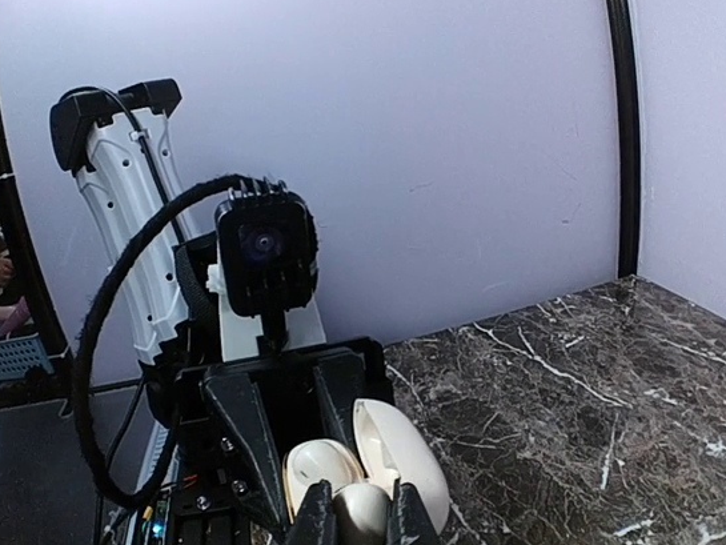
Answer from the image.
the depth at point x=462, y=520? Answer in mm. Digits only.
356
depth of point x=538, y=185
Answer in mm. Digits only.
721
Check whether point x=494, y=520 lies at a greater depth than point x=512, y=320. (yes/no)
No.
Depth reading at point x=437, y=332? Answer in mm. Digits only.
682
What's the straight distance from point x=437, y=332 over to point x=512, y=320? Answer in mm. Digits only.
118
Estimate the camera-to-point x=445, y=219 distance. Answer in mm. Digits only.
699
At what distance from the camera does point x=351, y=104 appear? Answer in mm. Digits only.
612
